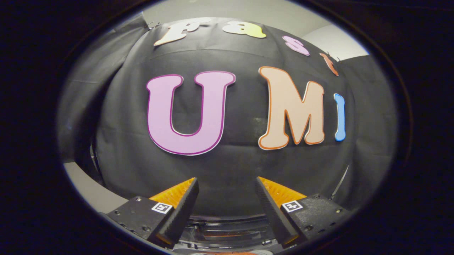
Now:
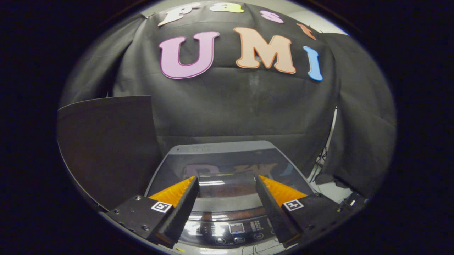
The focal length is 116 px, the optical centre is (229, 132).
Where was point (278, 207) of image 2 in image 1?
on the gripper
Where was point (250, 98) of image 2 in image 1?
hidden
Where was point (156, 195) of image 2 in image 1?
on the gripper
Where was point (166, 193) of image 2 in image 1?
on the gripper
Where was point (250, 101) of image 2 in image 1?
hidden
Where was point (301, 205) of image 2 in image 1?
on the gripper
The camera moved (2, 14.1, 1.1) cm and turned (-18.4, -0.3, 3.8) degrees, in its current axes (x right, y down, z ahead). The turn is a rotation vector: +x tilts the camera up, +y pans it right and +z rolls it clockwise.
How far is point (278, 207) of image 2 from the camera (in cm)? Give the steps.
In image 1: it moves with the camera, so can't triangulate
Depth by eye ≈ 6.8 cm
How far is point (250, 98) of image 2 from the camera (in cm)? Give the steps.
In image 1: hidden, so can't triangulate
Depth by eye ≈ 49.6 cm
